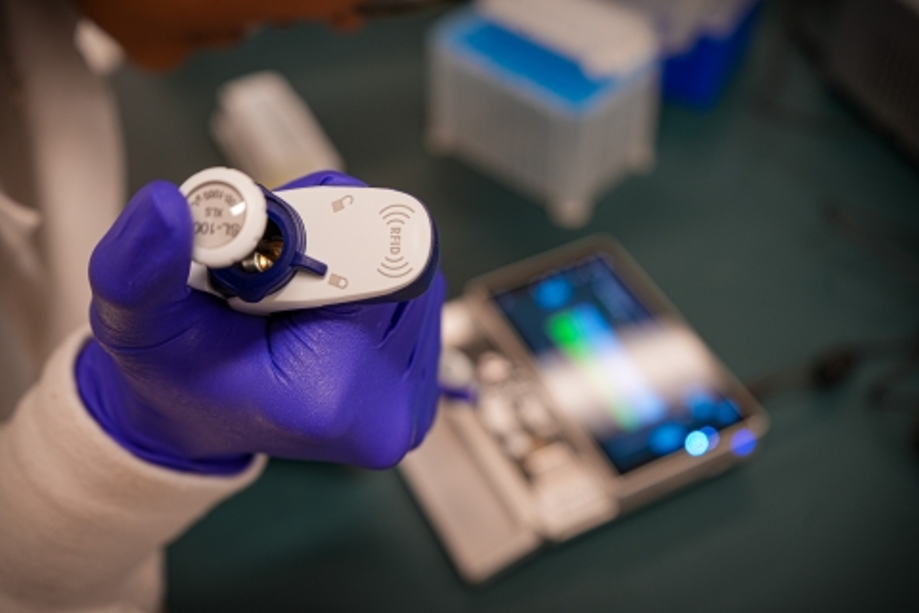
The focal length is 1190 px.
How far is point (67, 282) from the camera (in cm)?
47.8
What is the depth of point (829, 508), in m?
0.53
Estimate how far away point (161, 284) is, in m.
0.32
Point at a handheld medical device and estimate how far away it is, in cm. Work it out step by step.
Pixel: (307, 244)
Edges: (196, 234), (437, 253)
Size in pixels = √((437 - 196)² + (253 - 234)²) = 242 px
Real size ≈ 6.9 cm
Depth = focal length · real size / size in pixels = 1190 · 6.9 / 242 = 33.9 cm
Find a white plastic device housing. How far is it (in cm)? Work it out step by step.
Pixel: (349, 248)
Edges: (196, 288), (431, 221)
Size in pixels = √((431 - 196)² + (288 - 221)²) = 244 px
Real size ≈ 7.1 cm
Depth = focal length · real size / size in pixels = 1190 · 7.1 / 244 = 34.6 cm
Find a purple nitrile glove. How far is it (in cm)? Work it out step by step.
Pixel: (246, 361)
Edges: (92, 318), (433, 407)
Size in pixels = √((433 - 92)² + (407 - 318)²) = 352 px
Real size ≈ 10.5 cm
Depth = focal length · real size / size in pixels = 1190 · 10.5 / 352 = 35.5 cm
